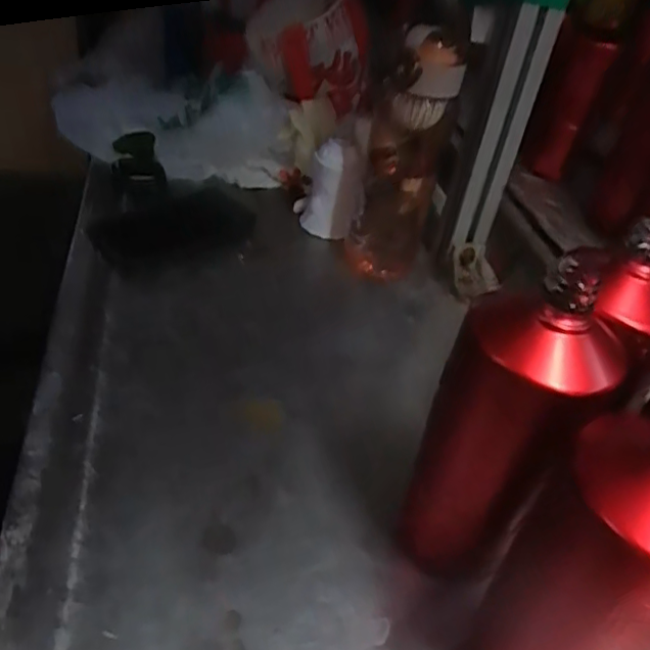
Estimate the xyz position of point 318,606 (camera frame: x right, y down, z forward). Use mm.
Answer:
(-4, 169, 378)

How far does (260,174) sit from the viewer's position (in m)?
0.842

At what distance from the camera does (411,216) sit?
0.683 meters

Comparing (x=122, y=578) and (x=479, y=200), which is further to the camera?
(x=479, y=200)

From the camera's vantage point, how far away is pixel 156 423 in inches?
18.38

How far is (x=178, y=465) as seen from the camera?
44.8 centimetres

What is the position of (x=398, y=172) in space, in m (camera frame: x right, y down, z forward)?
(0.078, -0.163, 0.671)

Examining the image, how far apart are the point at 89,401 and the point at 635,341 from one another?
1.194 ft

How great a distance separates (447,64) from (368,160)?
0.393ft

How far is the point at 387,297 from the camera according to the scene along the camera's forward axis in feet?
2.134

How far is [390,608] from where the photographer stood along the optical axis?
385 millimetres

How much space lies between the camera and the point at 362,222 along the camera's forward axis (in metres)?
0.697

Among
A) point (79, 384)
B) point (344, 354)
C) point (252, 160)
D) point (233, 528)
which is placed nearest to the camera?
point (233, 528)

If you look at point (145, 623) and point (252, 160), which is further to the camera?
point (252, 160)

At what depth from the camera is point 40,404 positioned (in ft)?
1.484

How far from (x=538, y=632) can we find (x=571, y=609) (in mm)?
27

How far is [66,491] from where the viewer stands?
0.407 metres

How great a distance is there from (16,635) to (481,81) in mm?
596

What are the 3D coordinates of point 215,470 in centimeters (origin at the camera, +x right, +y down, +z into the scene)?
(-7.9, 10.5, 45.4)

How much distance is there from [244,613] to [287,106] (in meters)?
0.685

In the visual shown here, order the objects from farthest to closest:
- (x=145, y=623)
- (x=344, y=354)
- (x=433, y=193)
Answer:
(x=433, y=193), (x=344, y=354), (x=145, y=623)

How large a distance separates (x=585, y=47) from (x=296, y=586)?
74.2cm
